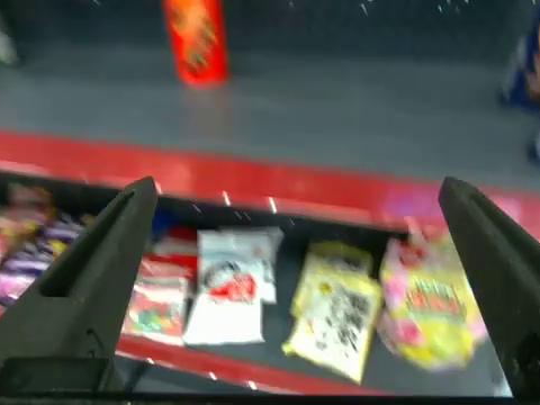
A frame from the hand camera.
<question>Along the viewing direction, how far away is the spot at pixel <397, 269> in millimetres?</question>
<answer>575 mm</answer>
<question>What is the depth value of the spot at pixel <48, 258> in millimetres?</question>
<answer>807 mm</answer>
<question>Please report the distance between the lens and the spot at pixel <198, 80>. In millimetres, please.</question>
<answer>488 mm</answer>
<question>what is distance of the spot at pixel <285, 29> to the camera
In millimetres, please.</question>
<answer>565 mm</answer>
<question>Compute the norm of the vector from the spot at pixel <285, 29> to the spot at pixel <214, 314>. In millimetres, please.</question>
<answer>498 mm</answer>
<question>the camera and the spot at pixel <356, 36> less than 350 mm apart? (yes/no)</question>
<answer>No</answer>
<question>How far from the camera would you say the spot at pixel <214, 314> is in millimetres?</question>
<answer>681 mm</answer>
